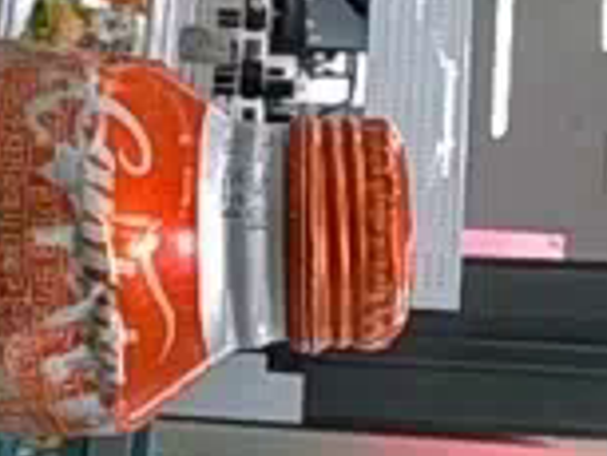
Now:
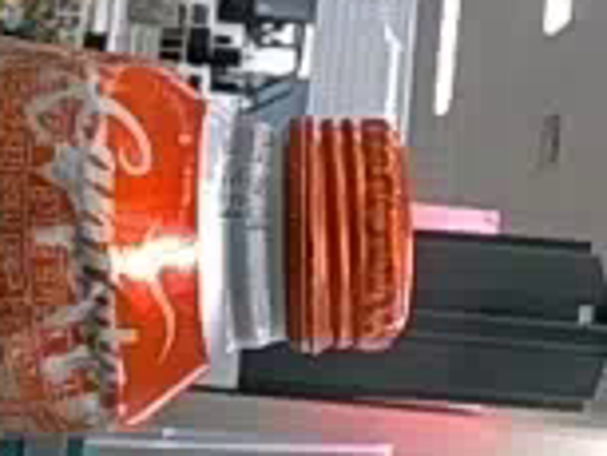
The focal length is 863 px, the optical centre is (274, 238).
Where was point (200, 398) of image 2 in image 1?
[261, 434]
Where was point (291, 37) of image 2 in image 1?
[343, 66]
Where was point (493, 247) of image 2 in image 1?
[557, 272]
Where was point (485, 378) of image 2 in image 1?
[559, 409]
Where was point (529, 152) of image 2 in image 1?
[592, 172]
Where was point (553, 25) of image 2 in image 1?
out of view
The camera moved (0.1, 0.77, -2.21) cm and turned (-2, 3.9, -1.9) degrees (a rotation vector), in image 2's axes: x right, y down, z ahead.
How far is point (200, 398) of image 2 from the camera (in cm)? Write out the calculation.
Same point in image 1: (261, 434)
Lens distortion: small
Corrected for the turn = (261, 434) rotated by (2, -3.9, 1.9) degrees = (196, 402)
Parallax in x = 196 - 200 = -4 px, too small to triangulate
Depth by eye ~ 234.7 cm
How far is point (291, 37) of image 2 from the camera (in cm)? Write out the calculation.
Same point in image 1: (343, 66)
Lens distortion: small
Corrected for the turn = (343, 66) rotated by (2, -3.9, 1.9) degrees = (291, 37)
Parallax in x = 291 - 291 = 0 px, too small to triangulate
Depth by eye ~ 889.8 cm
